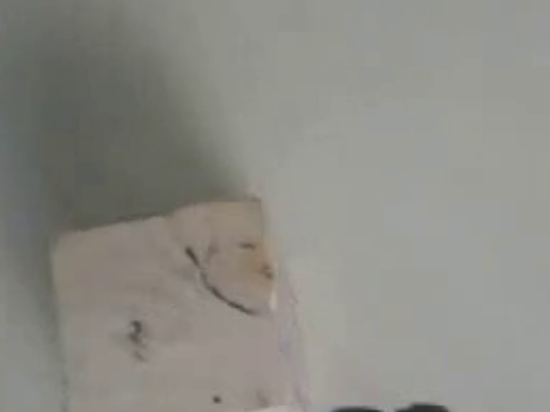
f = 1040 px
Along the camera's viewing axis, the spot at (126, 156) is 9.9 inches out.
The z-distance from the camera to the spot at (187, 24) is 10.3 inches.
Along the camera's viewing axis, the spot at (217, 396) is 7.5 inches out.
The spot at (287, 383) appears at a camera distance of 7.4 inches.
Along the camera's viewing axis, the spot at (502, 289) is 9.1 inches out.
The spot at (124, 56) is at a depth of 10.3 inches.
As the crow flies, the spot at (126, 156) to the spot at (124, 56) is 1.0 inches.
